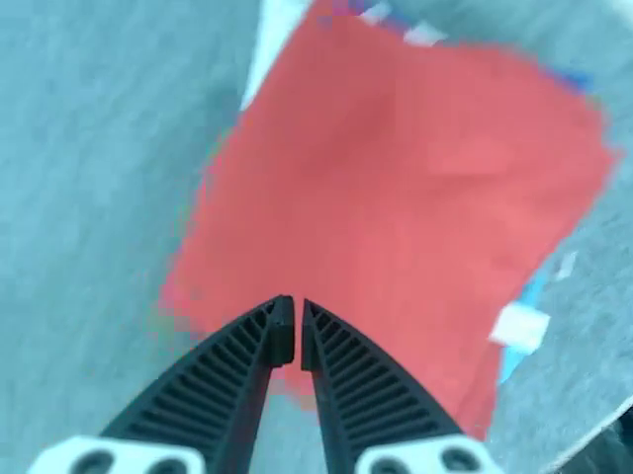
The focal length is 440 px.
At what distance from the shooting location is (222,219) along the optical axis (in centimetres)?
19.7

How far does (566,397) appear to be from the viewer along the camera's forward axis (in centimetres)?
27.3

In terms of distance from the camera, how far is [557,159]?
219 mm

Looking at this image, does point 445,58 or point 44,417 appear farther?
point 44,417

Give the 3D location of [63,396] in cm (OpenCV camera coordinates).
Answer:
(-14.0, 8.5, 23.9)

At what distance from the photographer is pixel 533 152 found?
0.217m

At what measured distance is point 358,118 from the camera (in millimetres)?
211

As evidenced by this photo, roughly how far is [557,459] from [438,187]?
0.629ft

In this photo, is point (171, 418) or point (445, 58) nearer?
point (171, 418)

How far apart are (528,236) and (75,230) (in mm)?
231

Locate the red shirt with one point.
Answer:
[396, 197]

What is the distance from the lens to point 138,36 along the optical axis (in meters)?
0.236

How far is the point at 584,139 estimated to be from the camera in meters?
0.222

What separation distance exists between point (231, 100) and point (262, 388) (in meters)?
0.176

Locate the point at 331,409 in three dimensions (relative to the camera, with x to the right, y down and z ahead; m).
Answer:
(0.001, 0.035, 0.090)

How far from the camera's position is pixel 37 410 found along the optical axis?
0.780ft

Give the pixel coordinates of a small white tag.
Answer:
[519, 327]

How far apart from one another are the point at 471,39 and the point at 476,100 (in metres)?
0.066

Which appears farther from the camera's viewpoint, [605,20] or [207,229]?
[605,20]
